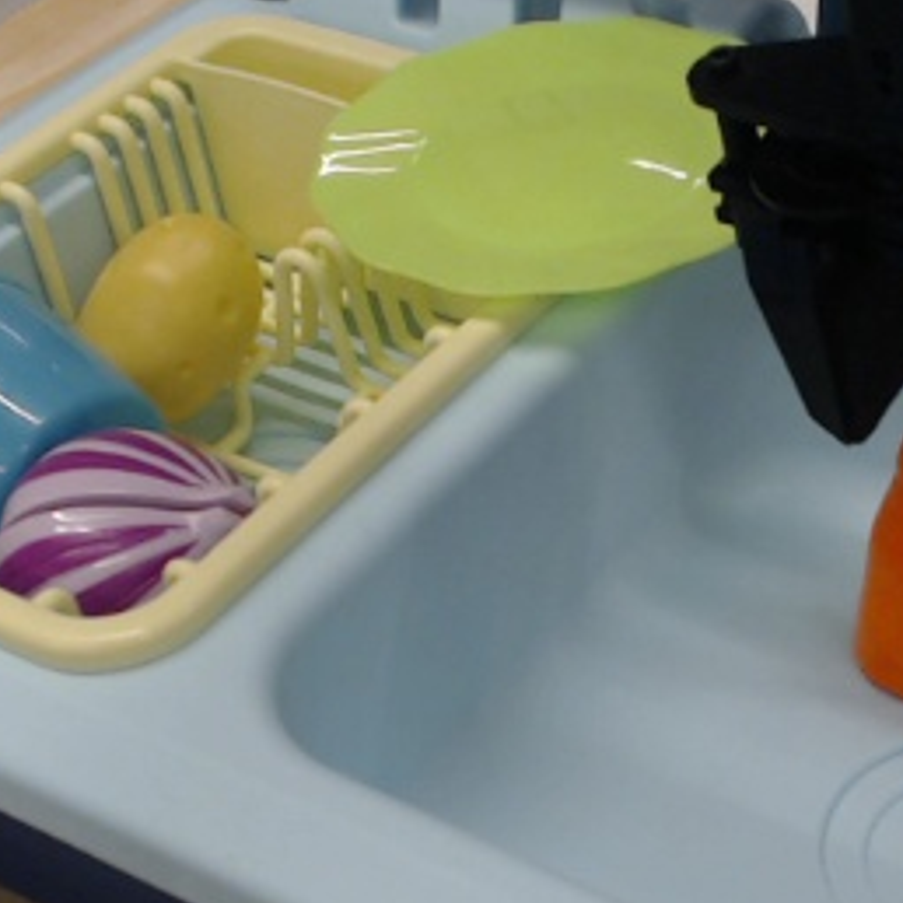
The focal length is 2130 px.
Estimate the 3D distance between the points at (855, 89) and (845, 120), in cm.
1.2
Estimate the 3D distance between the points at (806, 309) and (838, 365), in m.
0.014
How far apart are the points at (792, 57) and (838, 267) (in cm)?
3.4
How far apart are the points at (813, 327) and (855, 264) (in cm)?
1.3
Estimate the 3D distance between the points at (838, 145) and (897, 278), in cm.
4.8
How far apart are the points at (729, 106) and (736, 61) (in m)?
0.010
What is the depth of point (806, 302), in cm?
34.7
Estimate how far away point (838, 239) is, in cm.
34.5
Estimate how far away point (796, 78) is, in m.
0.330
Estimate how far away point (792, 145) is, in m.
0.338
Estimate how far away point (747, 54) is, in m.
0.337
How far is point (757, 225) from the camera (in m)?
0.339
